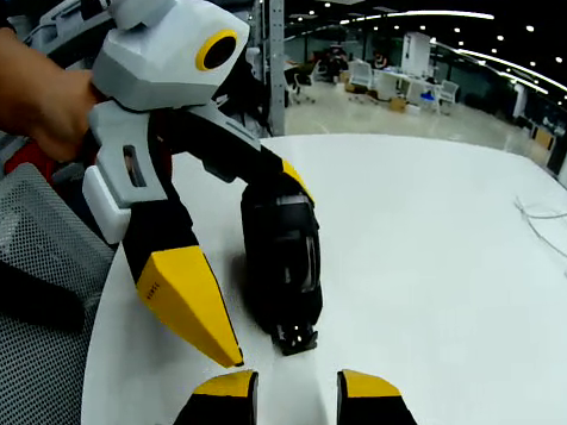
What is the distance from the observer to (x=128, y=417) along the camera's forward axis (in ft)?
0.349

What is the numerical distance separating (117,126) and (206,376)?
6.28 inches

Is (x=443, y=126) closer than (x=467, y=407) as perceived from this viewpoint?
No

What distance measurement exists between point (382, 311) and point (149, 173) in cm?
18.3

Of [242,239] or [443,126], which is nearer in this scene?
[242,239]

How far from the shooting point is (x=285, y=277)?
0.144 m

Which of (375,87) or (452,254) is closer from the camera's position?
(452,254)

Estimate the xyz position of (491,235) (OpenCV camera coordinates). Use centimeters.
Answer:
(26.5, 1.9, 24.3)

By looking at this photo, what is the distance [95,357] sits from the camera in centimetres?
14.1

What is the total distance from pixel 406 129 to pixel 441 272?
319.9 centimetres

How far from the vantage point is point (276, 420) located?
0.115 meters

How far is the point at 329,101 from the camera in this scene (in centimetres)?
378.4

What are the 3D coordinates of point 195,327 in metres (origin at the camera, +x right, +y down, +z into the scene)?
(-0.033, 0.041, 0.081)

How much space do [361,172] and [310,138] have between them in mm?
149

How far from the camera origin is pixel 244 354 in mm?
154

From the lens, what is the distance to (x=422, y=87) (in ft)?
11.514

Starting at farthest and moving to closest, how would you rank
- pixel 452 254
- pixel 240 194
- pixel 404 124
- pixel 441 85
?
pixel 441 85 → pixel 404 124 → pixel 240 194 → pixel 452 254

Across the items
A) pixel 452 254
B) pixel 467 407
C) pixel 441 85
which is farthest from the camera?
pixel 441 85

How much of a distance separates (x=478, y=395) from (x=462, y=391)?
0.65 inches

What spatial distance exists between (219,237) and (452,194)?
1.064 feet

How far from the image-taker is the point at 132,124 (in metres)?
0.100

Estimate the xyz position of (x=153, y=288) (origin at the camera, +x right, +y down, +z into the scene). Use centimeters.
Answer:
(-4.9, 2.7, 8.3)

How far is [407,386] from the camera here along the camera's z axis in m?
0.125
